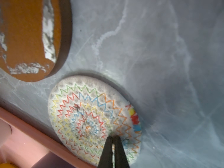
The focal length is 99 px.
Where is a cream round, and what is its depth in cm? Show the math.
Pixel: (84, 114)
Opposite edges: (54, 85), (136, 159)
Apparent size = √((136 - 54)² + (159 - 85)²) = 110 px
Actual size ≈ 10.2 cm
Depth = focal length · actual size / apparent size = 99 · 10.2 / 110 = 9.2 cm
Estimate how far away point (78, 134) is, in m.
0.11
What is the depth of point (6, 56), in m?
0.09
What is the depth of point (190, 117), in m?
0.07
